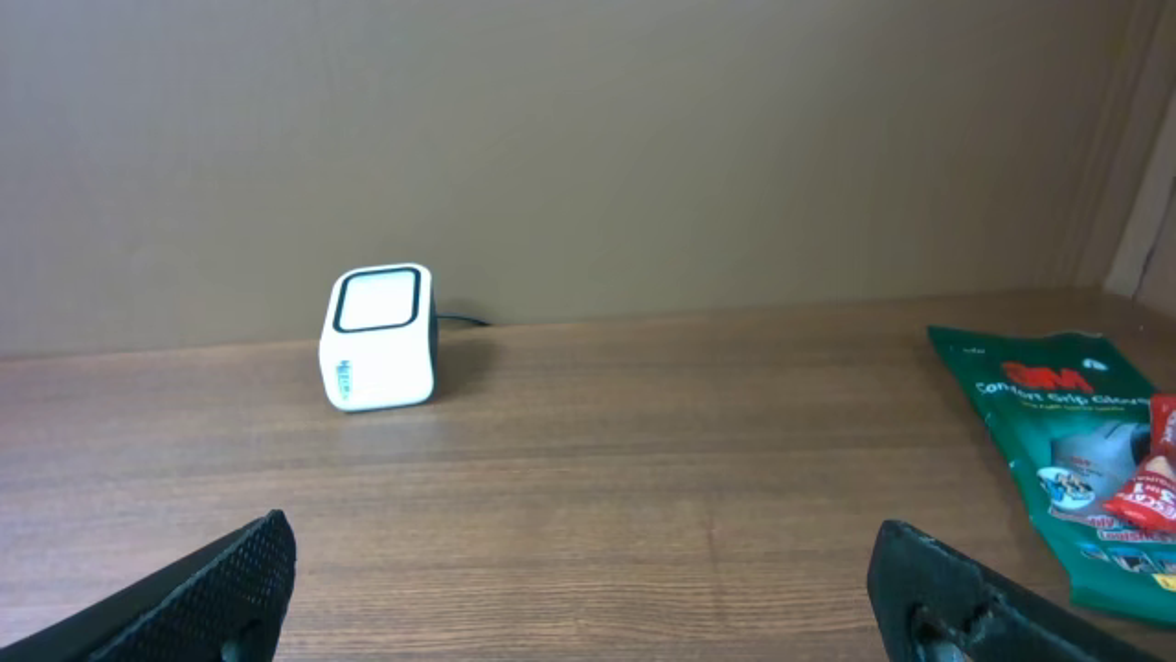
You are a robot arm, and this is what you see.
Operator: Hey, how wide's the white rounded scanner box at (377, 342)? Use inches. No need to be exact.
Robot: Looks like 4 inches.
